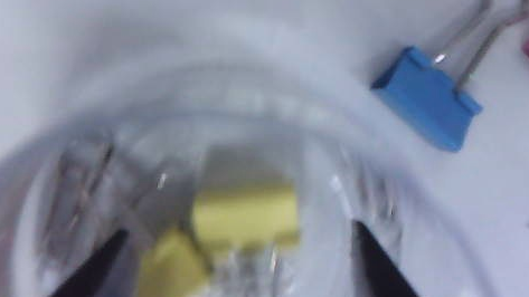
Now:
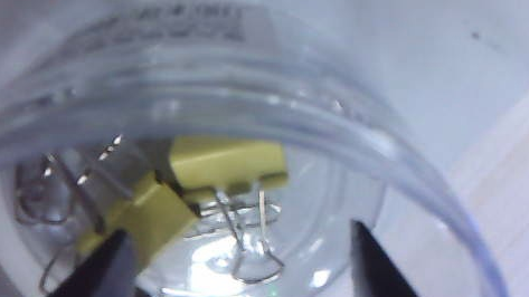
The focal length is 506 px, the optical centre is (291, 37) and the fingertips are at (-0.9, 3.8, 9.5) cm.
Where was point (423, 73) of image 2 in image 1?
[481, 250]
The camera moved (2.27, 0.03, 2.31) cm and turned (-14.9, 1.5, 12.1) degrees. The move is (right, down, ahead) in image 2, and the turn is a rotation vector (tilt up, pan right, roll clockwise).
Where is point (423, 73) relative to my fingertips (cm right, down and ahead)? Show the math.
Match in image 1: (481, 250)
Lens distortion: small
With the camera's turn undone = (481, 250) rotated by (14.9, -1.5, -12.1) degrees = (479, 68)
Shift in x = 479 − 423 = 56 px
Pixels from centre = 479 − 291 = 188 px
Depth = (focal length × move right − pixels from centre × move ahead) ÷ shift = (506 × 2.27 − 188 × 2.31) ÷ 56 = (1148.62 − 434.28) ÷ 56 = 714.34 ÷ 56 = 12.8 cm
Right of the camera = (x − centre x) × depth ÷ focal length = (423 − 291) × 12.8 ÷ 506 = 3.3 cm
Down from the camera = (y − centre y) × depth ÷ focal length = (73 − 37) × 12.8 ÷ 506 = 0.9 cm
Offset = (right, down, depth) − fingertips = (3.3, 0.9, 12.8) − (-0.9, 3.8, 9.5) = (4.2, -2.9, 3.3) cm
Between the fingers? no
